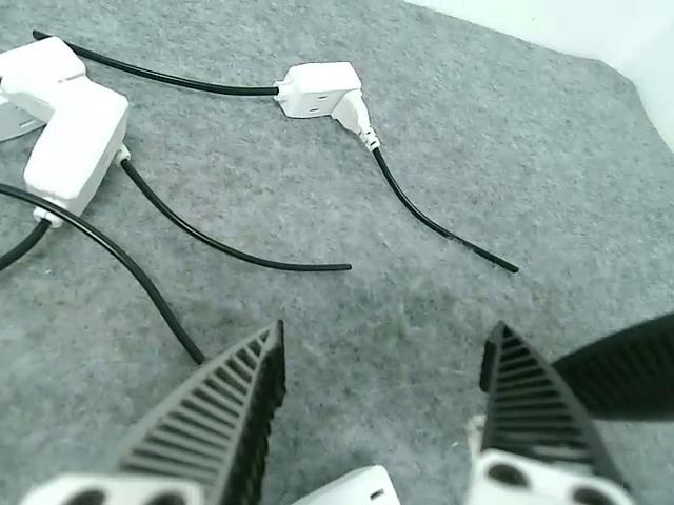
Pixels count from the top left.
Pixel (344, 309) and the white connector at (316, 89) differ in depth, and the closer of them is pixel (344, 309).
Pixel (212, 286) has a depth from the camera of 0.216 m.
From the camera's viewpoint, the farther of pixel (273, 364) and pixel (255, 56) is pixel (255, 56).
The direct distance between the white connector at (316, 89) and pixel (354, 457) works out to 0.204 m.
From the lens, pixel (209, 177) is about 0.248 m away.
The distance from the camera to pixel (371, 378) is 0.228 m.
As the crow flies, pixel (273, 364) to pixel (209, 177) is 0.165 m.
Pixel (255, 56) and pixel (371, 378) are 0.224 m apart.
